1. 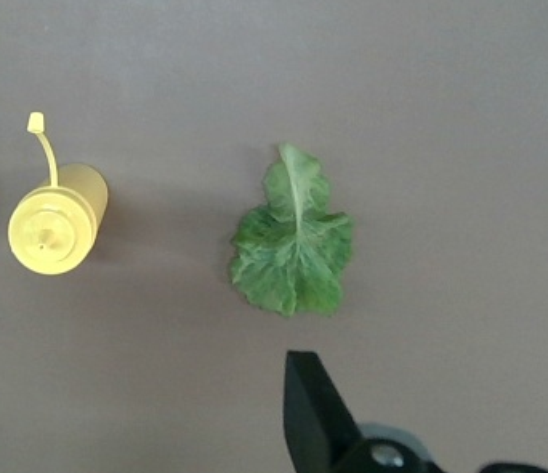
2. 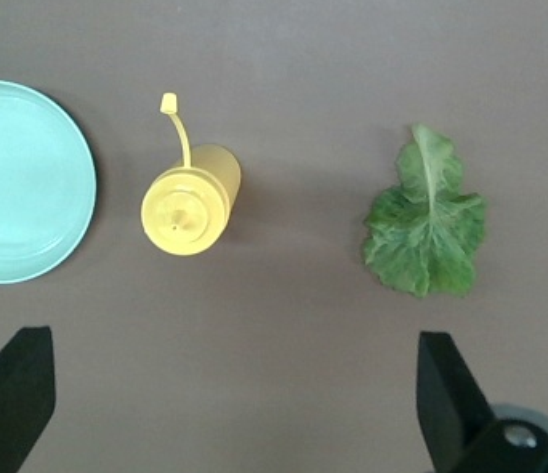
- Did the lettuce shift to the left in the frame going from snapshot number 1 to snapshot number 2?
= no
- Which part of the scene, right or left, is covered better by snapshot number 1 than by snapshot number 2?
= right
